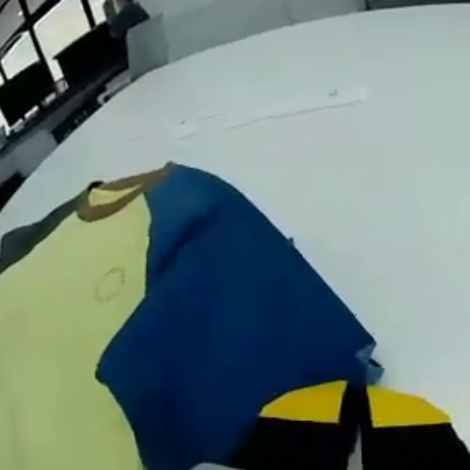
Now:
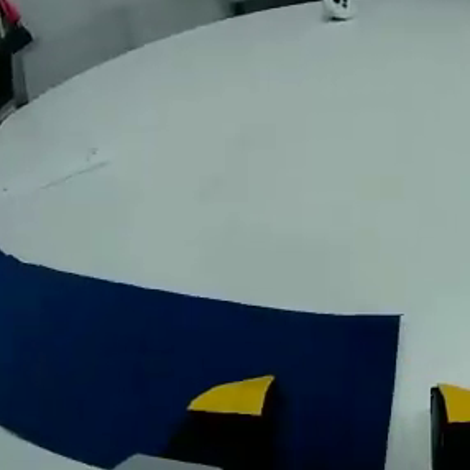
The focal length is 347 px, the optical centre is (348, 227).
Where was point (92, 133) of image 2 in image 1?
[311, 79]
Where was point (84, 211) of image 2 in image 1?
[362, 136]
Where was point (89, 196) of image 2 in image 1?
[360, 125]
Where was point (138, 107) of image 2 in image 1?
[363, 63]
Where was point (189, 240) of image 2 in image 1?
out of view
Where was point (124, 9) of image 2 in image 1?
out of view
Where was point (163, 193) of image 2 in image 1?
out of view
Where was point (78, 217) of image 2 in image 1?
[355, 141]
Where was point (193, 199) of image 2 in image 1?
out of view
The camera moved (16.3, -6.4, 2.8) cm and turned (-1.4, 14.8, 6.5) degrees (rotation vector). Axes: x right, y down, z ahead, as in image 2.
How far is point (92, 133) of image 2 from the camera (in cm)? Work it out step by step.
In image 1: (311, 79)
Lens distortion: too large to triangulate
Depth ≈ 35.1 cm
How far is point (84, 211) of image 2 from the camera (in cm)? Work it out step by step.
In image 1: (362, 136)
Lens distortion: too large to triangulate
Depth ≈ 23.9 cm
